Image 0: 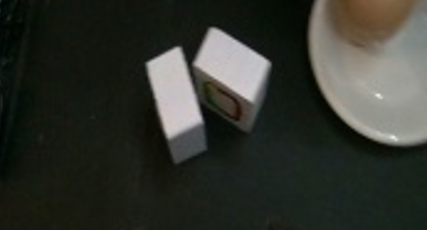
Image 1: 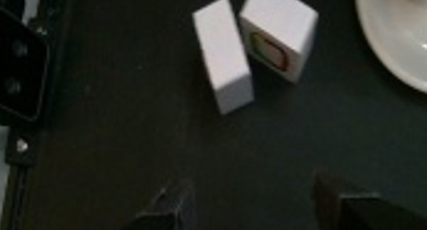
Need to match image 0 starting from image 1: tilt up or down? up
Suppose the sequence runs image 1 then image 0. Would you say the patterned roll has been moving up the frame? no
